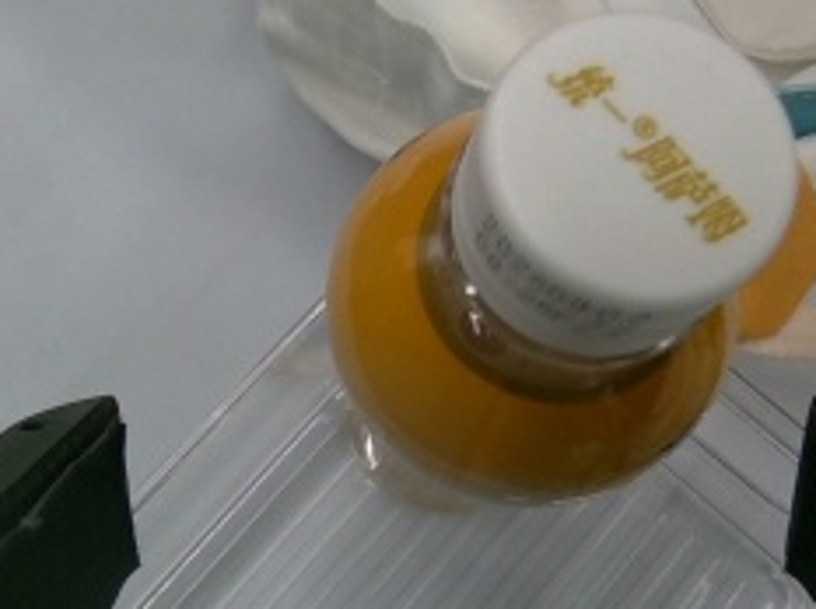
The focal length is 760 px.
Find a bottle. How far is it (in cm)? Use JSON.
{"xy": [558, 232], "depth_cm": 6.6}
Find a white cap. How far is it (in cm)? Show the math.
Position in the image: (625, 187)
Edges: (493, 308), (741, 60)
Size in the image = sqrt((741 - 493)**2 + (308 - 60)**2) = 351 px
Physical size ~ 3.2 cm
Distance = focal length * physical size / size in the image = 760 * 3.2 / 351 = 6.9 cm
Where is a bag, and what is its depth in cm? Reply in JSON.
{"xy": [393, 36], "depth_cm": 16.9}
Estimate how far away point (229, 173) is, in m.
0.24
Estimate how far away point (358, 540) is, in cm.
22.5
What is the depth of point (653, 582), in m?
0.23
